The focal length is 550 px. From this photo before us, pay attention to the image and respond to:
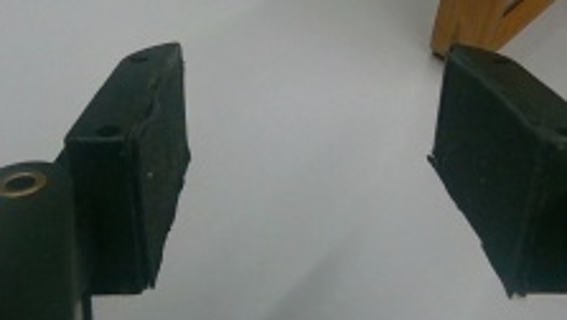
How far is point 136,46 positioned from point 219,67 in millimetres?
33

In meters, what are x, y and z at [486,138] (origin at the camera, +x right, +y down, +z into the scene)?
(0.034, -0.004, 0.092)

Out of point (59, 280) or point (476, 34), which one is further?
point (476, 34)

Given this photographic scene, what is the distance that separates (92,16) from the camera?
212 millimetres

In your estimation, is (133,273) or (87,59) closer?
(133,273)

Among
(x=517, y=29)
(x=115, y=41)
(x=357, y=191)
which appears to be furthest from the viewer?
(x=517, y=29)

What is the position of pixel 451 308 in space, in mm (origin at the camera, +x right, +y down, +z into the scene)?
(47, 41, 158)

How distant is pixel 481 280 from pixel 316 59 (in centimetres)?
10.0

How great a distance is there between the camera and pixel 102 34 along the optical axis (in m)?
0.207

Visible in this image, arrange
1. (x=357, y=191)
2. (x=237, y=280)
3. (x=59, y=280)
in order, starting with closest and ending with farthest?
(x=59, y=280) < (x=237, y=280) < (x=357, y=191)

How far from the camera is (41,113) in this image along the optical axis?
18.0 centimetres

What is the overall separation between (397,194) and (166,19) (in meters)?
0.114

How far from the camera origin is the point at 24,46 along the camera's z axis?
197 millimetres

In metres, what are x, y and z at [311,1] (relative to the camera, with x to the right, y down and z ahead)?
(0.012, -0.070, 0.238)

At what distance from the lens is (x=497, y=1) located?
197mm

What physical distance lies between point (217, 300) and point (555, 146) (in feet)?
0.327

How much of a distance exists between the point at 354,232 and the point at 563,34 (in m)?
0.153

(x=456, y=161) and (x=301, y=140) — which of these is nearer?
(x=456, y=161)

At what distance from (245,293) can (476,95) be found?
0.086 m

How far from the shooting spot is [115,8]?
0.712 feet

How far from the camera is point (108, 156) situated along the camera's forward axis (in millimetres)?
77

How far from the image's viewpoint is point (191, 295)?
14.9cm

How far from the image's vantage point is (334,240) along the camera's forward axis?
0.166 m
